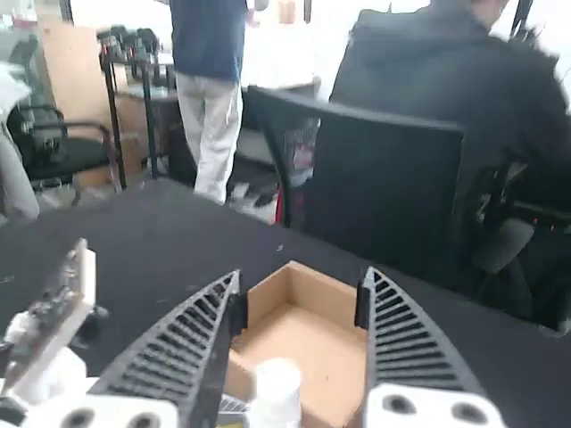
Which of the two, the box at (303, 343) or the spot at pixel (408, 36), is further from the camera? The spot at pixel (408, 36), by depth.
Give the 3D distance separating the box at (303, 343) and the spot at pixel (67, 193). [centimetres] My estimate is 218.6 cm.
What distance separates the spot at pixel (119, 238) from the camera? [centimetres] Somewhere near 58.0 cm.
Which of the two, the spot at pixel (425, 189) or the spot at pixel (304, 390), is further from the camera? It's the spot at pixel (425, 189).
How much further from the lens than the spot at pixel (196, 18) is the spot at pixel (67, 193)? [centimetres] By about 84.0 cm.
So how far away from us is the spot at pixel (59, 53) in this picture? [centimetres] It's 203.1 cm away.
